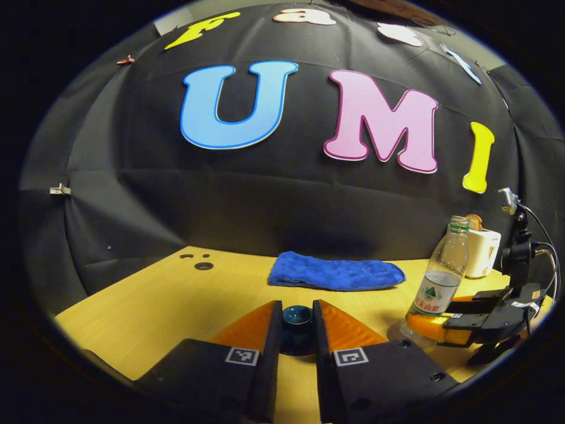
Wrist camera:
Query: Locate a wooden table with one point.
Result: (163, 300)
Query: Locate the blue cloth with one point.
Result: (335, 272)
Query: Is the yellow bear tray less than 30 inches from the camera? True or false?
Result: No yellow bear tray in this image
